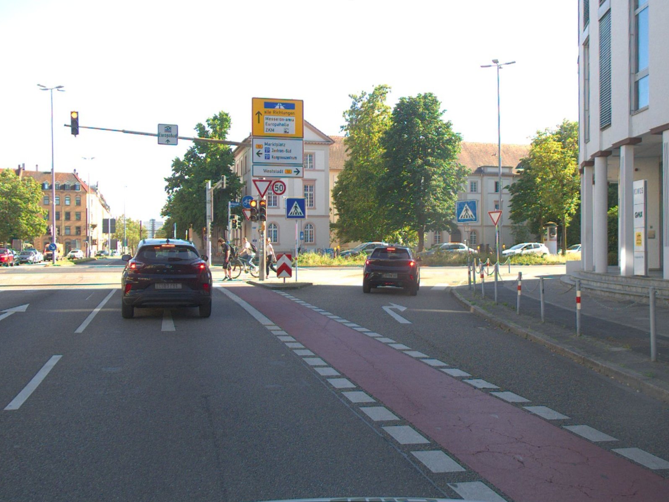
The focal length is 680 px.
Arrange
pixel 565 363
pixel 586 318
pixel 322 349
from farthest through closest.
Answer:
pixel 586 318, pixel 322 349, pixel 565 363

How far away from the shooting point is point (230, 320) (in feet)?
43.8

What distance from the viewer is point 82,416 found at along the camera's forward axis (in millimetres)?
6092

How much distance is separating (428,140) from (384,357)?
6340 centimetres

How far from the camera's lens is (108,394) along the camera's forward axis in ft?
22.4

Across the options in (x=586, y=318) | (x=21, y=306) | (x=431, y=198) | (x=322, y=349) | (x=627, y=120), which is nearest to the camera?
(x=322, y=349)

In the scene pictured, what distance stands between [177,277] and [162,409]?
23.4 ft

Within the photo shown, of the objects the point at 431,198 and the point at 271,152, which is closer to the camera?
the point at 271,152

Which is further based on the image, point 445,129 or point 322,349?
point 445,129

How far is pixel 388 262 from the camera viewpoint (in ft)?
69.5

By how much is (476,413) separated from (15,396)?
4.52 meters

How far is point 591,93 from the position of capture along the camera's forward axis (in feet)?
70.8

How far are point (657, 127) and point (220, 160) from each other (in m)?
60.4

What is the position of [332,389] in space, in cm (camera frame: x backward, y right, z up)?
(-722, -2, -141)

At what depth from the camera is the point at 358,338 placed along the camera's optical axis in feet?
37.0

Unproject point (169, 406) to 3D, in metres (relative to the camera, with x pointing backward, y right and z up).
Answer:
(-6.46, -1.57, -1.41)

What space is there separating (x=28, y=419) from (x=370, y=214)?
2858 inches

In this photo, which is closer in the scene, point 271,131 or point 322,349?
point 322,349

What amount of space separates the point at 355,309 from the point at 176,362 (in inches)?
319

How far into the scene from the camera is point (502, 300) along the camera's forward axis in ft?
60.1

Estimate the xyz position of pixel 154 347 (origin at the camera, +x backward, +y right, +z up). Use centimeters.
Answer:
(-988, -261, -134)

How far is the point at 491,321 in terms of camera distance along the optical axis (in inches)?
593

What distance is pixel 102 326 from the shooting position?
40.3ft
